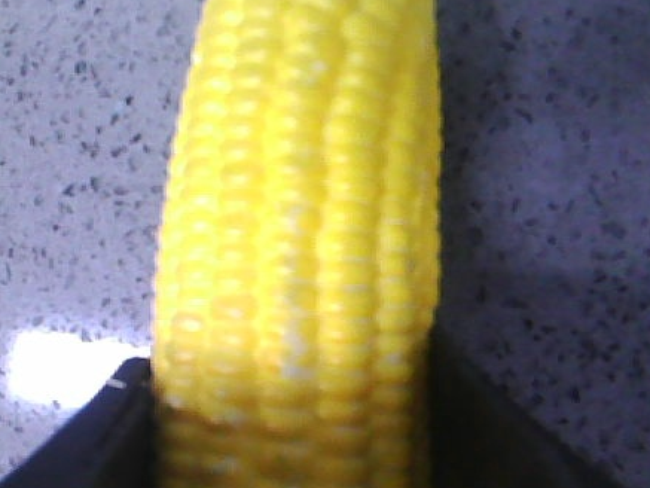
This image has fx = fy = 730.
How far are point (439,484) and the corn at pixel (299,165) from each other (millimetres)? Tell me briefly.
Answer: I get 45mm.
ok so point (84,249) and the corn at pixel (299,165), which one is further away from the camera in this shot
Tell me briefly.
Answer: Point (84,249), by depth.
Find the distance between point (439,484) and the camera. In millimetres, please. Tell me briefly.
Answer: Maybe 79mm.
